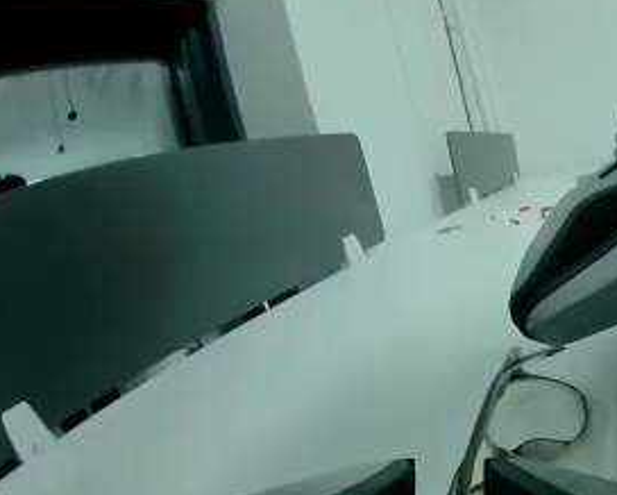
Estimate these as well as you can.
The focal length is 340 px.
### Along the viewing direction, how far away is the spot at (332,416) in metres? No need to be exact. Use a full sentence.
The distance from the camera to the spot at (332,416) is 0.22 meters.

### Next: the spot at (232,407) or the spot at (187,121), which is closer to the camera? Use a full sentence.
Looking at the spot at (232,407) and the spot at (187,121), the camera sits closer to the spot at (232,407).

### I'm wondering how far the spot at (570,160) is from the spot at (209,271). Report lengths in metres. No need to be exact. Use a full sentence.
The distance separating the spot at (209,271) and the spot at (570,160) is roughly 1.79 meters.

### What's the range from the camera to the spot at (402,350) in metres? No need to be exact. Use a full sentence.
The image puts the spot at (402,350) at a depth of 0.28 meters.

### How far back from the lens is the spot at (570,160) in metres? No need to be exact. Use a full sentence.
Measured from the camera, the spot at (570,160) is 1.42 meters away.

